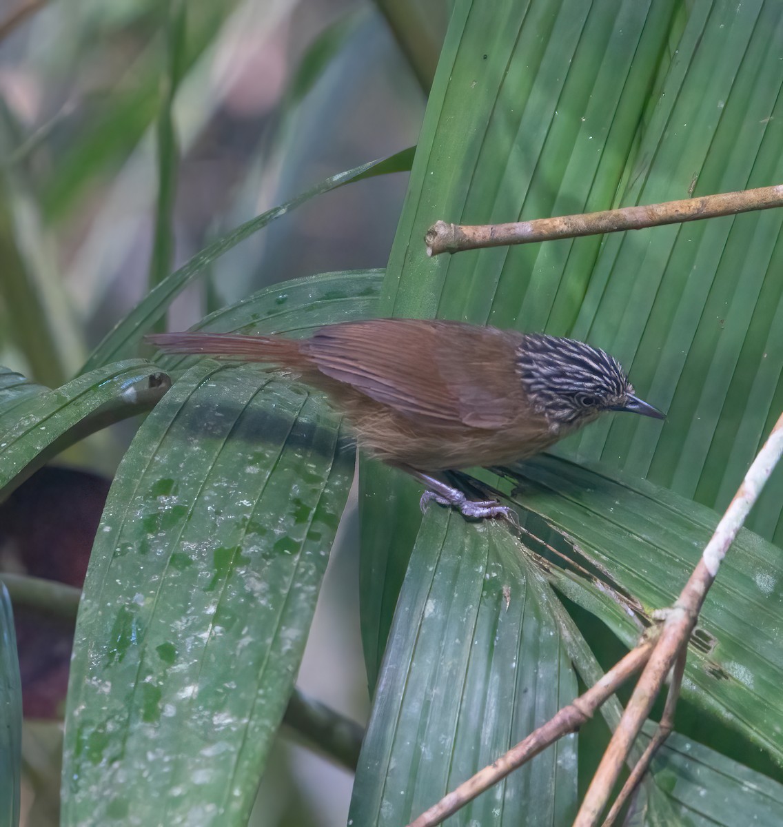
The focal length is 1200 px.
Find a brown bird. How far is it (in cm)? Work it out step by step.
Position in the image: (440, 389)
Edges: (150, 339), (659, 417)
Apparent span = √((659 − 150)² + (417 − 339)²) = 515 px
Physical span ≈ 13.8 cm
Depth = focal length × physical span / apparent span = 1200 × 13.8 / 515 = 32.2 cm
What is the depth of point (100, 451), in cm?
45.7
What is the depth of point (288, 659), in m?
0.227
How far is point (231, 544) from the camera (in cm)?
24.6
